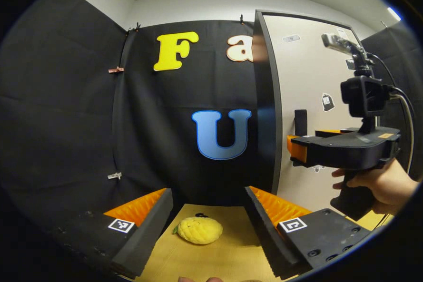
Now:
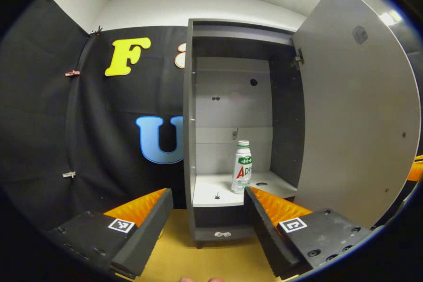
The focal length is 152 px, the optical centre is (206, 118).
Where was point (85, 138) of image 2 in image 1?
[134, 136]
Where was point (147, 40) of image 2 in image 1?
[194, 34]
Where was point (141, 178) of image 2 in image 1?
[197, 176]
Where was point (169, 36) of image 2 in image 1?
[216, 30]
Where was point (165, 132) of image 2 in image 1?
[224, 127]
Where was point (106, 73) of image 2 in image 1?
[155, 68]
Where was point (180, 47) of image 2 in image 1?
[229, 41]
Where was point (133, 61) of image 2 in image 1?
[183, 55]
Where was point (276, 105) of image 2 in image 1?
hidden
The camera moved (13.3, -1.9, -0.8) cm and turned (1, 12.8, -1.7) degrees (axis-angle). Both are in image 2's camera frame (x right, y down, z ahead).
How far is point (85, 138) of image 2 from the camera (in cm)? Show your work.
In image 1: (134, 136)
Lens distortion: too large to triangulate
Estimated depth ≈ 67.5 cm
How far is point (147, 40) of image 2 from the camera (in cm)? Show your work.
In image 1: (194, 34)
Lens distortion: too large to triangulate
Estimated depth ≈ 79.0 cm
